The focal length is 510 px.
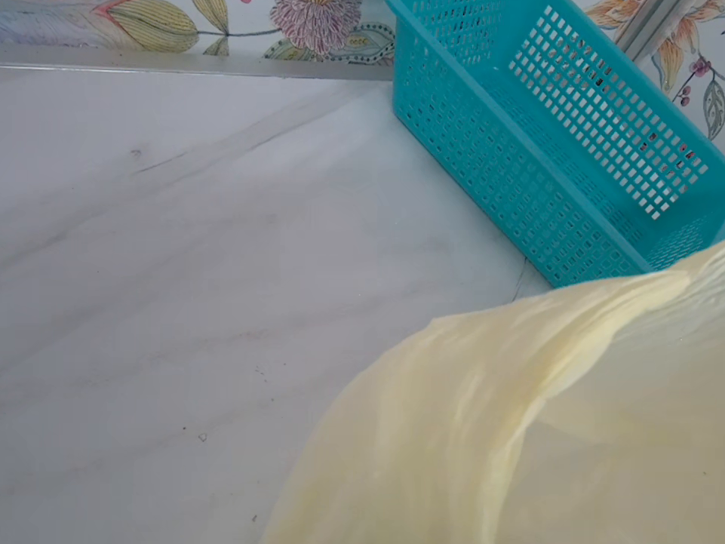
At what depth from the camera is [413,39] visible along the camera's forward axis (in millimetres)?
431

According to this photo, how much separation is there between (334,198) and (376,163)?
6.2 centimetres

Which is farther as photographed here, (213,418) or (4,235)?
(4,235)

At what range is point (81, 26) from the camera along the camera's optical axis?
452 millimetres

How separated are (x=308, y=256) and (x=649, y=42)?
61.1cm

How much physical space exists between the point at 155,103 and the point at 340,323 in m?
0.21

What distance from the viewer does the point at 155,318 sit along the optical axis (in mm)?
337

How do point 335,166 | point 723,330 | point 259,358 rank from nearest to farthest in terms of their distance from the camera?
point 723,330 → point 259,358 → point 335,166

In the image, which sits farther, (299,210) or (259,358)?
(299,210)

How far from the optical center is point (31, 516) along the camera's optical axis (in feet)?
0.88

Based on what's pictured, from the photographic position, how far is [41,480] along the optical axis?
278 millimetres

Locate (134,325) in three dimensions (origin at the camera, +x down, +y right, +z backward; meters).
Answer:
(0.031, -0.129, -0.332)

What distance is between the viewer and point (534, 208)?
41.4 centimetres

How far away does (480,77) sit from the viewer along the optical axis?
0.60 meters

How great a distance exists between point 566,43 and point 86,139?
47.4 centimetres

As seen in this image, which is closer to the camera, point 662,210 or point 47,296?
point 47,296

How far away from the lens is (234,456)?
305 mm

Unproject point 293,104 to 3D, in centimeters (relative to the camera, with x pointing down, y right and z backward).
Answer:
(-13.5, -5.4, -47.5)

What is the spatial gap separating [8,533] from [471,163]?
37.7 cm

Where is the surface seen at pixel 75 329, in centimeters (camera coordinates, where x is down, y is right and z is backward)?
(3.2, -15.5, -32.2)

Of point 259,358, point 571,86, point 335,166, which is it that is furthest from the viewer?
point 571,86

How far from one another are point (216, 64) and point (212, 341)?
0.26m

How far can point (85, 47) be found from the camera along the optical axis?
45.0 centimetres
